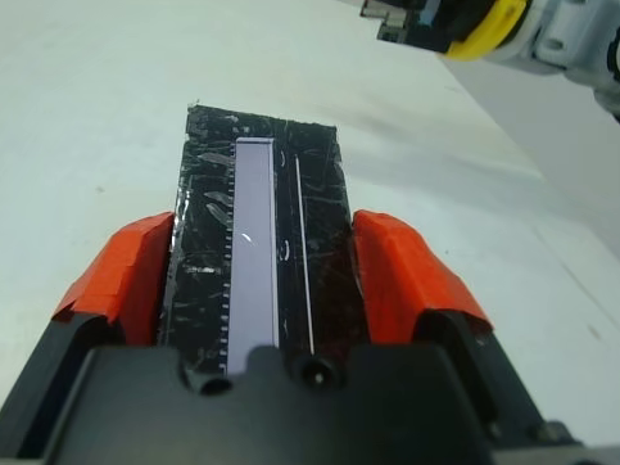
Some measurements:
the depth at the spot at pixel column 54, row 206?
About 0.16 m from the camera.
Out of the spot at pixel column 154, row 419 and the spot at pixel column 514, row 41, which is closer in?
It looks like the spot at pixel column 154, row 419 is nearer.
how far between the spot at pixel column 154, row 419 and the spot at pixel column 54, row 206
I'd say 0.15 m.
